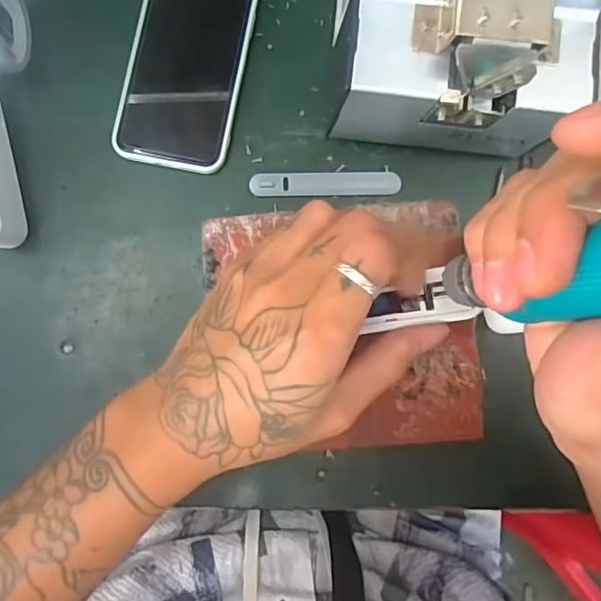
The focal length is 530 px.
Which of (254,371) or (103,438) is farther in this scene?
(103,438)

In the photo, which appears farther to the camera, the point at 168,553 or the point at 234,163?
the point at 168,553

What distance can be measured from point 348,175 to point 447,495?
0.666ft

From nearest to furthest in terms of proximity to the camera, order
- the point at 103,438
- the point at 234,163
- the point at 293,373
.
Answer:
1. the point at 293,373
2. the point at 103,438
3. the point at 234,163

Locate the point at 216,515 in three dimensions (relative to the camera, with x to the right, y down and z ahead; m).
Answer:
(-0.077, 0.188, 0.488)

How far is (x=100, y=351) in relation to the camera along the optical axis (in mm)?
321

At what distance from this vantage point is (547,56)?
271mm

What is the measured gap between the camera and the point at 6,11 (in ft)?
0.963

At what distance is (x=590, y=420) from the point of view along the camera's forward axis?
168 mm

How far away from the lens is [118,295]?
325mm

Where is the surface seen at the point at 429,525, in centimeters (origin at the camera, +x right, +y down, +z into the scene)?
(10.8, 19.2, 50.0)

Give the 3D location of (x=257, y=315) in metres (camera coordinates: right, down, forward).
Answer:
(-0.019, 0.006, 0.226)

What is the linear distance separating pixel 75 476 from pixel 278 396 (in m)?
0.106

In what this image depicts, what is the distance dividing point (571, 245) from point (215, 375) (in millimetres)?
144

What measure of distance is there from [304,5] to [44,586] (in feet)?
1.187

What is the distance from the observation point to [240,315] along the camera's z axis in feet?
0.758

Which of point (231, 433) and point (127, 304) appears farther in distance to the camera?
point (127, 304)

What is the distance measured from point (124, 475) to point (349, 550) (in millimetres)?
275

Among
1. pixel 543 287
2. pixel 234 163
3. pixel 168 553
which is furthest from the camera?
pixel 168 553

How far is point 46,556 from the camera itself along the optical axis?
0.782 ft

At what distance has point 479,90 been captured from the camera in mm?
272

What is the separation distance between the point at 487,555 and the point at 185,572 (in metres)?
0.272

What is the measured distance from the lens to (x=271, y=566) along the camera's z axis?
0.457m
